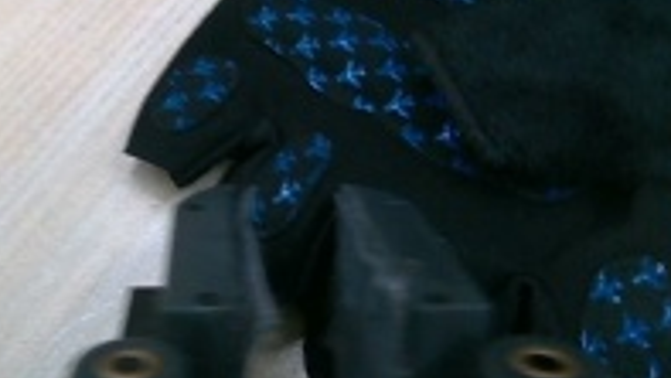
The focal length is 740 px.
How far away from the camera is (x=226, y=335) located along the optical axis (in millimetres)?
71

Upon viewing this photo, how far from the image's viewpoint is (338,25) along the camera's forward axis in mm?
132

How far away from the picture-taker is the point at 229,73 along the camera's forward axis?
127 mm

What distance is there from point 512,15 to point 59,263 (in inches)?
3.32

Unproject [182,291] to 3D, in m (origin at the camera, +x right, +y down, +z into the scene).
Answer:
(-0.016, 0.010, 0.074)

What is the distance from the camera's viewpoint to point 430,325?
0.07 metres

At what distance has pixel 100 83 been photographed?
135mm

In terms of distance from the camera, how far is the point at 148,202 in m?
0.12

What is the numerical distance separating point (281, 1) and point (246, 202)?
1.99 inches

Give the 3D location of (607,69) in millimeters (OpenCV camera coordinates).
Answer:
(41, -18, 120)

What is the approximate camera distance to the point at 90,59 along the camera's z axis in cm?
13.7

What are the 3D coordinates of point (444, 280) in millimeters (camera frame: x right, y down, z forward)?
(11, 9, 76)

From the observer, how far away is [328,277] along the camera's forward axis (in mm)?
97

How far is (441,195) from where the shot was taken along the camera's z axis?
0.12 metres

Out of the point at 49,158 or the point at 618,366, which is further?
the point at 49,158

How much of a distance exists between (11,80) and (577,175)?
101mm

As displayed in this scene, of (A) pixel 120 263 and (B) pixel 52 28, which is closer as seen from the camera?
(A) pixel 120 263

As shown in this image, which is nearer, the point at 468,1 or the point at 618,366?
the point at 618,366

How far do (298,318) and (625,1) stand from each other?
0.246 feet

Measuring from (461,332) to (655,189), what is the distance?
2.28 inches
